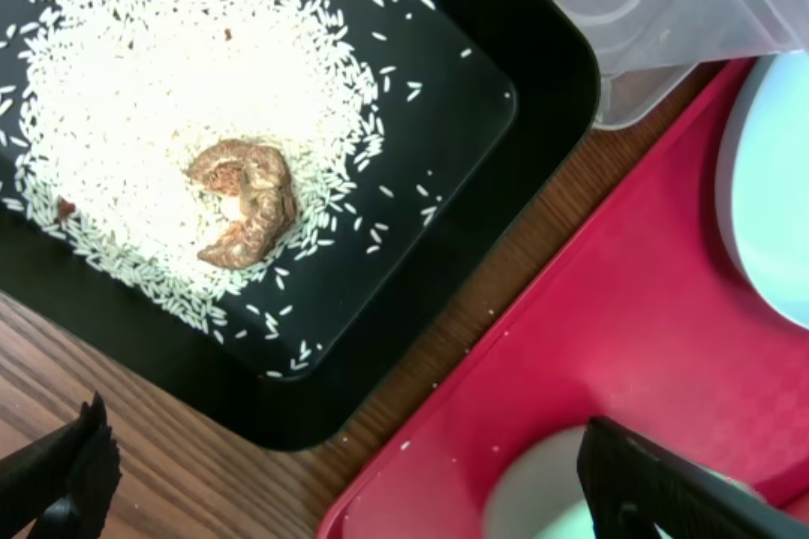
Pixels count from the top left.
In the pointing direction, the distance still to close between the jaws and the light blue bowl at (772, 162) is 157 millimeters.
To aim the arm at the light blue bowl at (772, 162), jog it 201 millimeters right and 19 millimeters up.
